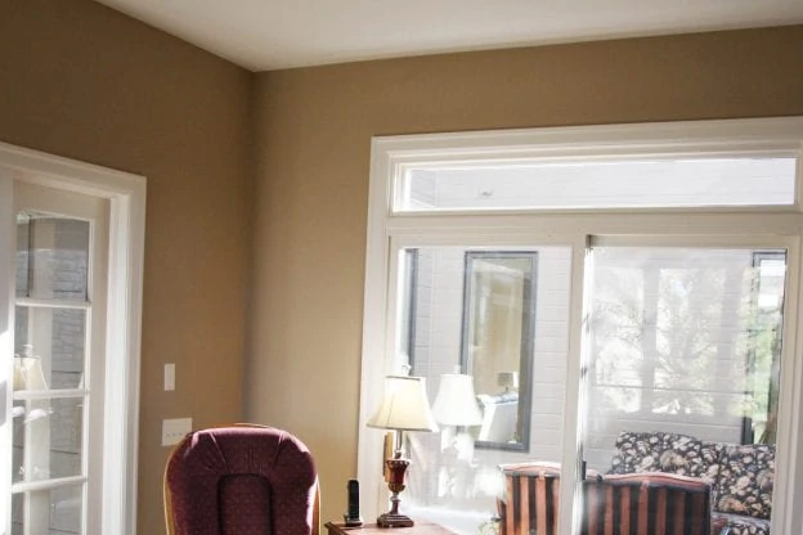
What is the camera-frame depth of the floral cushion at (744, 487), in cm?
393.4
